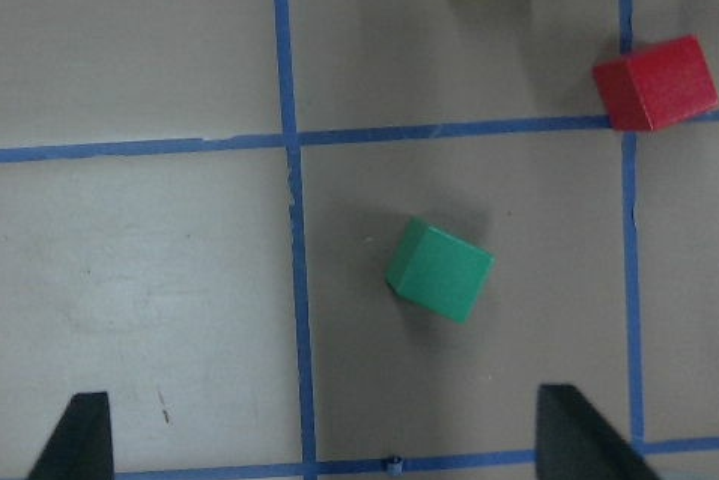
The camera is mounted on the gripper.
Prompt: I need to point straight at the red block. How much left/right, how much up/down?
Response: About 24.1 centimeters to the right and 6.9 centimeters up.

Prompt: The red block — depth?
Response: The camera is 44.5 centimeters from the red block.

